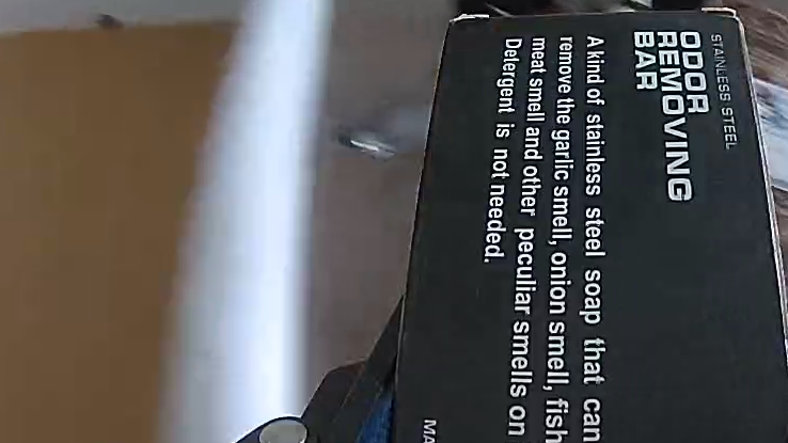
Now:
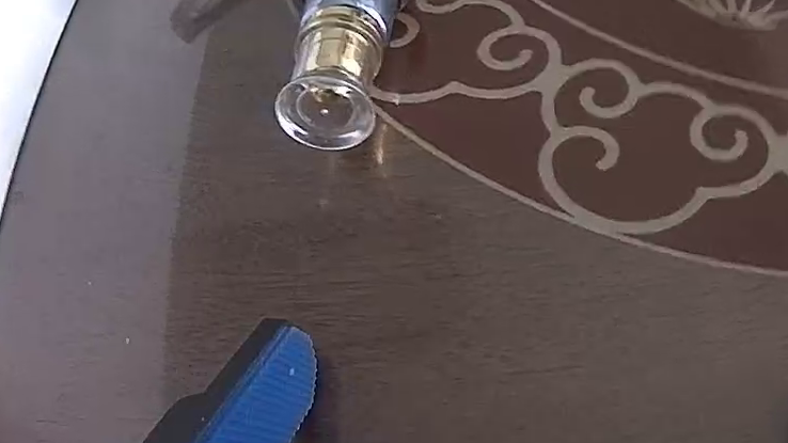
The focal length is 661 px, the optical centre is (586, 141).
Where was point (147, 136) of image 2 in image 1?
[389, 270]
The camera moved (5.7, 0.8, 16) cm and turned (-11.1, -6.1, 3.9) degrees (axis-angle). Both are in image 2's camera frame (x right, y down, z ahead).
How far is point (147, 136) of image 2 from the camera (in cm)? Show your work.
Match in image 1: (389, 270)
Lens distortion: too large to triangulate
Estimated depth ≈ 14.3 cm
